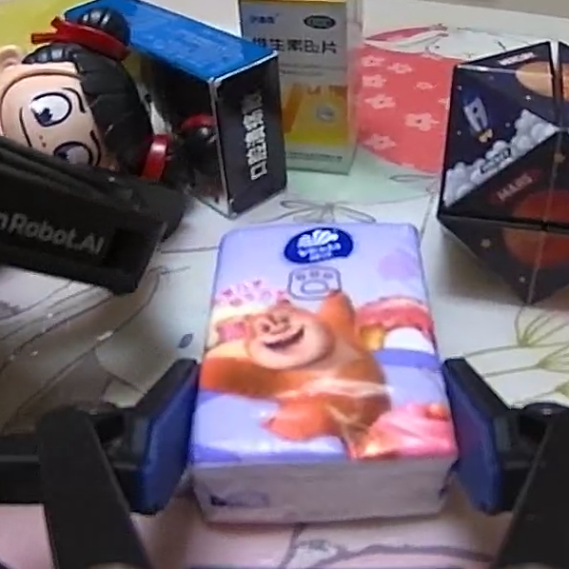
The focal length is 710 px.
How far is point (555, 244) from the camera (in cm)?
16.4
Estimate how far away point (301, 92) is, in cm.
21.3
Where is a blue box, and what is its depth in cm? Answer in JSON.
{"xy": [193, 68], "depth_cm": 19.2}
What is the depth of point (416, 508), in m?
0.119
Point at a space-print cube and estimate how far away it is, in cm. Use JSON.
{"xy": [547, 184], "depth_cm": 15.6}
